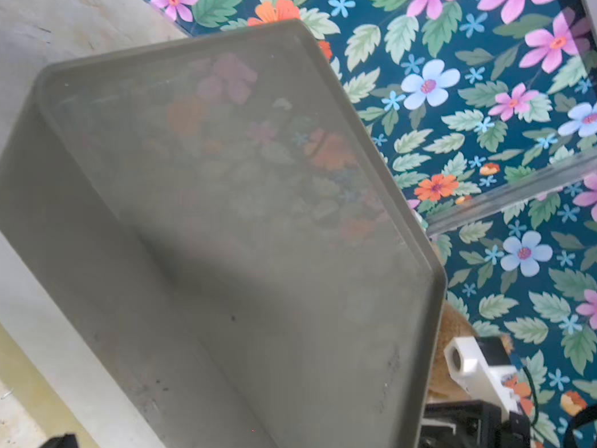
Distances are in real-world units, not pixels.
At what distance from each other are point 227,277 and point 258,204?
40 mm

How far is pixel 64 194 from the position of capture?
11.6 centimetres

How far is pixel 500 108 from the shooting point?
2.309 ft

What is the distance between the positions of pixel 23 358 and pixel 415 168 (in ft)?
2.472

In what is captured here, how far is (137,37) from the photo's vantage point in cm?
44.6

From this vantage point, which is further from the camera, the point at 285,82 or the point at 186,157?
the point at 285,82

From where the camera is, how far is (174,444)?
0.512 ft

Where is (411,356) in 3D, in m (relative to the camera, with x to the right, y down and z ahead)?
(0.064, 0.072, 0.223)

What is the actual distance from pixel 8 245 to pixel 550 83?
0.775 meters

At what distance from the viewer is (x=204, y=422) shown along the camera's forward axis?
0.137m

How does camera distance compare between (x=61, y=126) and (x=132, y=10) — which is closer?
(x=61, y=126)

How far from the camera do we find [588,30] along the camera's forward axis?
0.596 meters

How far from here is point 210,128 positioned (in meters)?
0.162

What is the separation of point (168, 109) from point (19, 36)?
11.82 inches

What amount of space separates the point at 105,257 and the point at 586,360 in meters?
0.828

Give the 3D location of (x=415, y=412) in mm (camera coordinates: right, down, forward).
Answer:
(58, 89, 194)

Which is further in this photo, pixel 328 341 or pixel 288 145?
pixel 288 145

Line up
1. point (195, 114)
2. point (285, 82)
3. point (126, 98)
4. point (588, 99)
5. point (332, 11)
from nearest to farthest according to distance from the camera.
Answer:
point (126, 98), point (195, 114), point (285, 82), point (332, 11), point (588, 99)

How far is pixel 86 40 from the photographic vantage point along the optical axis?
388 mm

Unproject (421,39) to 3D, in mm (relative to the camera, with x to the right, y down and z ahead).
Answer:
(178, -253, 590)

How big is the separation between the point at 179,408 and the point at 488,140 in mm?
774

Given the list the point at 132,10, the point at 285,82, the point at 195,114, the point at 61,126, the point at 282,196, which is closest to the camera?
the point at 61,126

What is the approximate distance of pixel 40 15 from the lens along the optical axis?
0.358m
